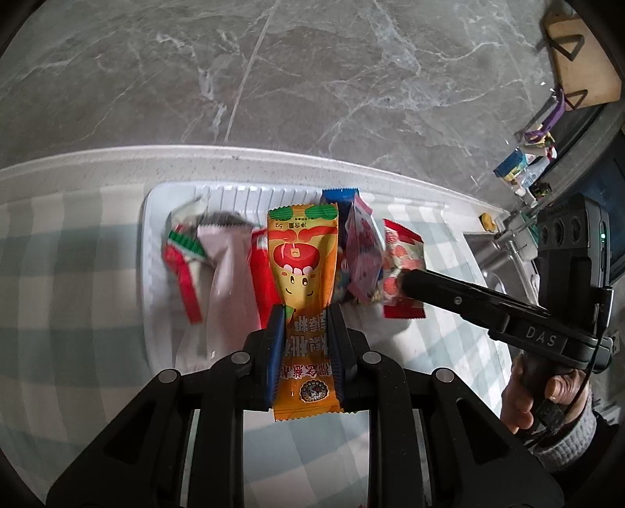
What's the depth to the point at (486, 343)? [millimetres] 363 millimetres.
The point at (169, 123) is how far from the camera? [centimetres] 18.1 centimetres.
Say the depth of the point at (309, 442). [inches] 6.8 inches.
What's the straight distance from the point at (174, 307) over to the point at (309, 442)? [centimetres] 17.6 centimetres.
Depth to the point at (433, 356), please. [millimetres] 286 millimetres.
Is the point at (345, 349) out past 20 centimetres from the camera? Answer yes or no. No.
